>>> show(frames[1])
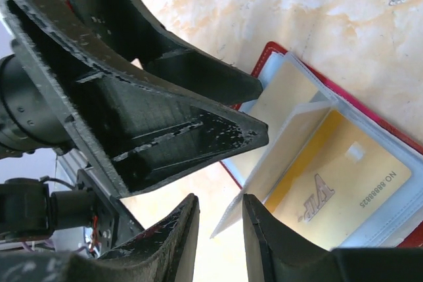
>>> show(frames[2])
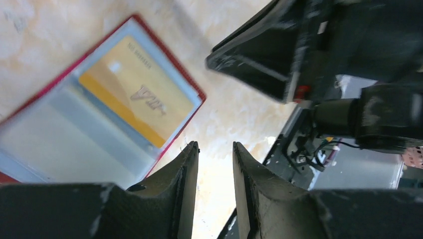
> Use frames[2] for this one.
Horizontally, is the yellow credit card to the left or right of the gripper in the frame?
left
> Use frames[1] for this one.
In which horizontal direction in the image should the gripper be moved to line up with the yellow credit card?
right
